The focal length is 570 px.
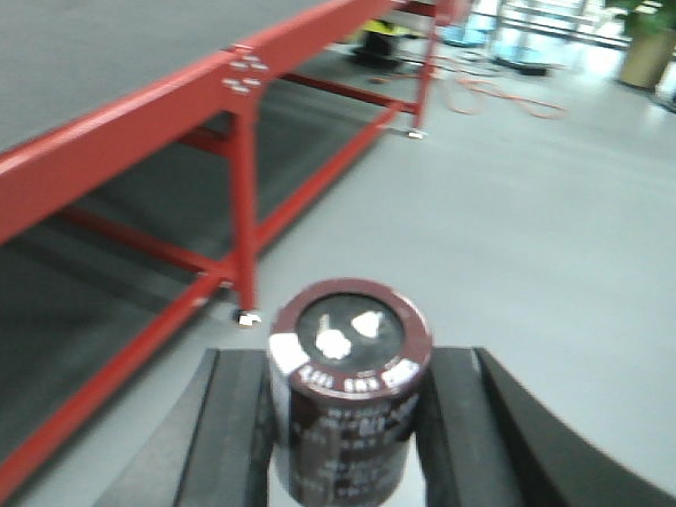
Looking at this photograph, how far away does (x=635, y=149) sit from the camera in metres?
2.417

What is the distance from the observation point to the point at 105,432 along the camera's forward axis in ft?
4.314

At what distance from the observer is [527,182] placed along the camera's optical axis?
2.192 metres

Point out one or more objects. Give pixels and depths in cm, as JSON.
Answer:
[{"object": "capacitor", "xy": [347, 427], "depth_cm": 11.1}]

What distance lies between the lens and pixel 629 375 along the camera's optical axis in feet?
4.900

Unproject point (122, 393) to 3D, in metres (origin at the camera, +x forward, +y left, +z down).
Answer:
(1.398, 0.522, 0.338)

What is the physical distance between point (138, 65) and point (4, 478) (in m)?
0.830

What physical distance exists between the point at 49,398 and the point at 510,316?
122.2cm

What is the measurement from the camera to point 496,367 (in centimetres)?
11.7

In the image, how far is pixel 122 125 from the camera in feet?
3.037

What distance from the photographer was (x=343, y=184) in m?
2.146

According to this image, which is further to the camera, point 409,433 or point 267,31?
point 267,31

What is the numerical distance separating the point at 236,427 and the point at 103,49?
119.0 cm

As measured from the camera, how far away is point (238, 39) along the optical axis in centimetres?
122.7

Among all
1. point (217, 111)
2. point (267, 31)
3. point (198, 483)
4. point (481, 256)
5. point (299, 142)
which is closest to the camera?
point (198, 483)

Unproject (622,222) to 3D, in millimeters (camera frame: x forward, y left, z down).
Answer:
(2007, -1006, -110)

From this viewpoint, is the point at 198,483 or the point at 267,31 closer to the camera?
the point at 198,483

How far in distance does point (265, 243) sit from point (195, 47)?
0.796 metres
